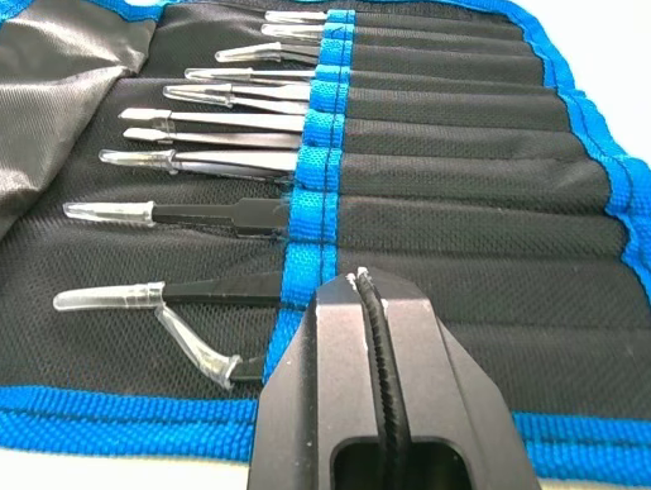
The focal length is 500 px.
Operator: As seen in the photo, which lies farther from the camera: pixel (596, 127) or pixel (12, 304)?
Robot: pixel (596, 127)
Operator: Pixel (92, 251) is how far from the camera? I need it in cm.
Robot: 12.7
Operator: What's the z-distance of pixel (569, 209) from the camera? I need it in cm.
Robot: 13.8
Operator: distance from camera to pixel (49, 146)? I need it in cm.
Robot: 15.0
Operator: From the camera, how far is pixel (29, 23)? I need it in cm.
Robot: 18.3
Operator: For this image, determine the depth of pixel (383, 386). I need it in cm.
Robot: 6.4
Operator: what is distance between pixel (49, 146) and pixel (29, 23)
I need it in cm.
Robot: 6.7
